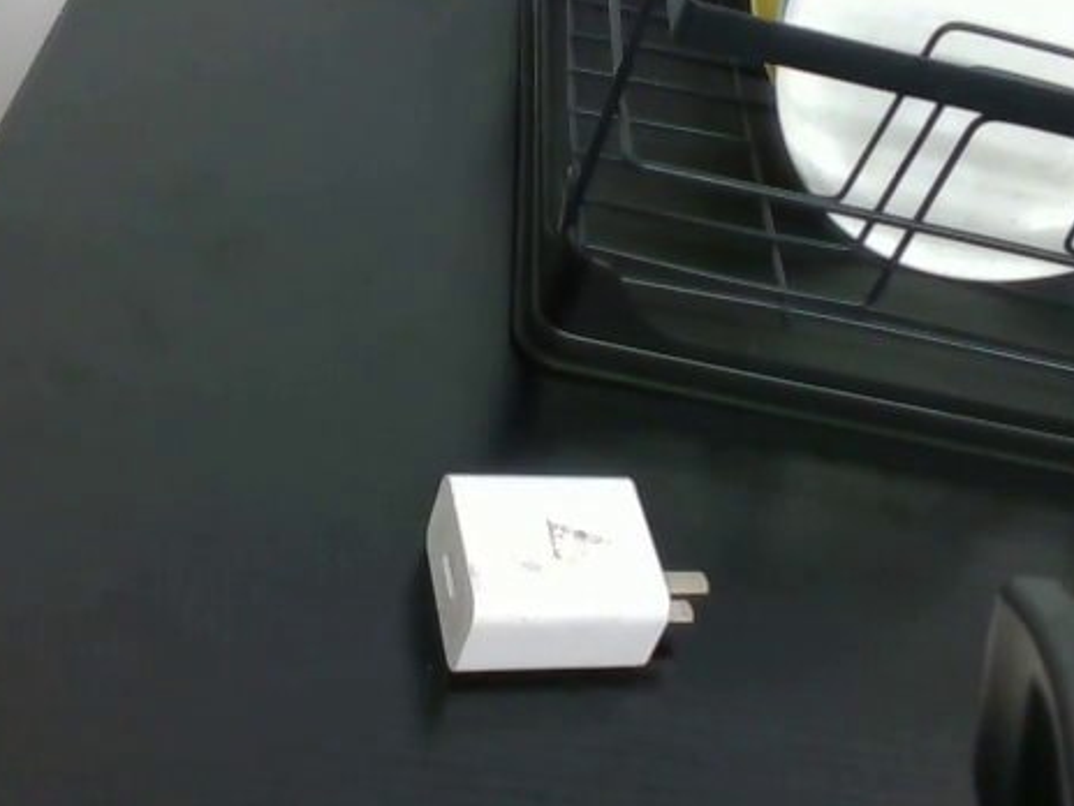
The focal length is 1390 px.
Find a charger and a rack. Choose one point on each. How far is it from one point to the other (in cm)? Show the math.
Charger: at (545, 563), depth ≈ 35.5 cm
Rack: at (679, 262), depth ≈ 49.7 cm
Gap in the image plane ≈ 9.5 cm
Depth gap = 49.7 - 35.5 = 14.2 cm
Straight-line distance = √(gap in the image plane² + depth gap²) = √(9.5² + 14.2²) = 17.1 cm
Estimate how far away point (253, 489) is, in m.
0.388
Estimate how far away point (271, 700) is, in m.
0.340
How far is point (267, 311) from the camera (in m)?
0.446
